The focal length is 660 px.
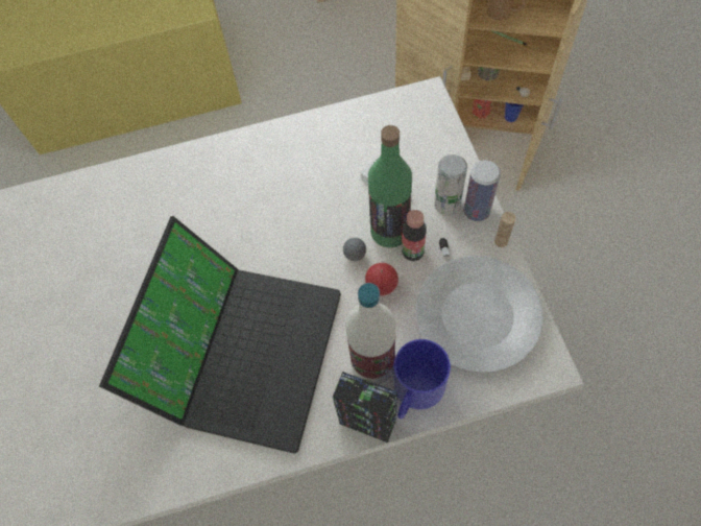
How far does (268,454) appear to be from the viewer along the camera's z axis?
109.8 centimetres

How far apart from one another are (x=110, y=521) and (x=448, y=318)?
656mm

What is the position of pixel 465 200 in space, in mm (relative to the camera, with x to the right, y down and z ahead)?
(219, -118, 1255)

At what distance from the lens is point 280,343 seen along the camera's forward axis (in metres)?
1.174

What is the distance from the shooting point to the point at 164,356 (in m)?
1.084

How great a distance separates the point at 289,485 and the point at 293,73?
5.078ft

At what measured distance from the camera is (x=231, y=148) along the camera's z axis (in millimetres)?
1393

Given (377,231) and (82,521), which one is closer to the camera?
(82,521)

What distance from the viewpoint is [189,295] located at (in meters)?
1.136

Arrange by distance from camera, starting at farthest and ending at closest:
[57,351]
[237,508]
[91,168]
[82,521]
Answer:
[237,508] > [91,168] > [57,351] > [82,521]

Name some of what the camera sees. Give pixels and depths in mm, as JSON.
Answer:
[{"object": "cylinder", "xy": [505, 229], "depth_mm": 1192}, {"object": "box", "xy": [365, 406], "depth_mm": 955}, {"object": "plate", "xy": [480, 313], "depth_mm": 1189}, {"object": "ball", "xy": [354, 248], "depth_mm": 1219}]

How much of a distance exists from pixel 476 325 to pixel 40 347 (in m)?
0.793

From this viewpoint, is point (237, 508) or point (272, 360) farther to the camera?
point (237, 508)

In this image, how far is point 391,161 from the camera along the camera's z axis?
1.055 m

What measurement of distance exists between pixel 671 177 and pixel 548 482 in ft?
3.768

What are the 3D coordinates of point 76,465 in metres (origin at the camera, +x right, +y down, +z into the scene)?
(-0.458, 0.339, 1.106)

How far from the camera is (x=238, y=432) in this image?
110.5cm

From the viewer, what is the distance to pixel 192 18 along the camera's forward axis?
2.162 m
